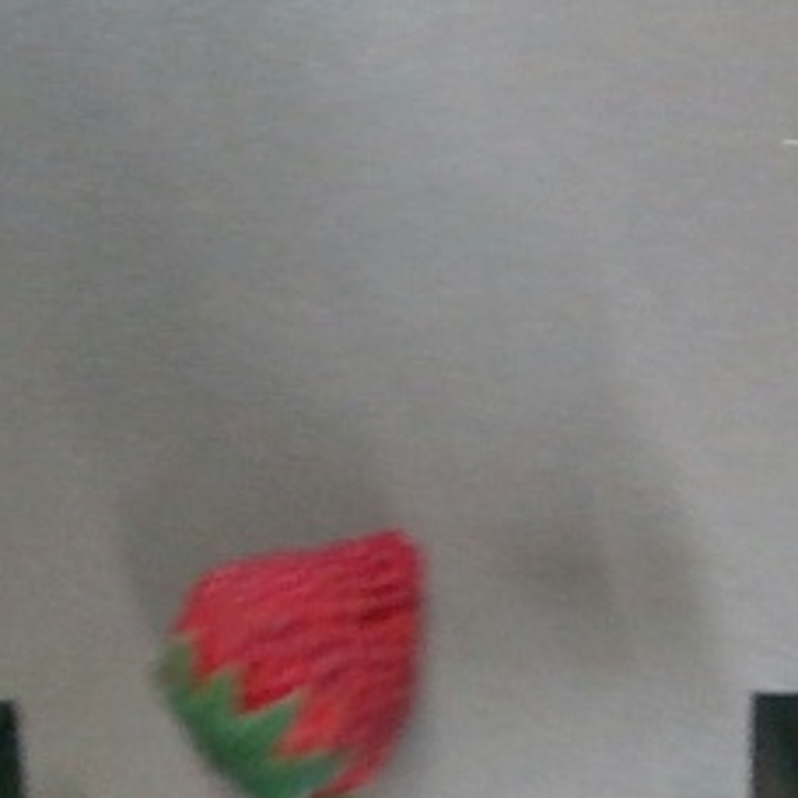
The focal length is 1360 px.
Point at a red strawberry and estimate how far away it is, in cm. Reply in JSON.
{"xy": [285, 673], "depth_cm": 16.3}
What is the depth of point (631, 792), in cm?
17.8
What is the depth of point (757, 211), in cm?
19.1
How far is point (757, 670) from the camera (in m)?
0.182
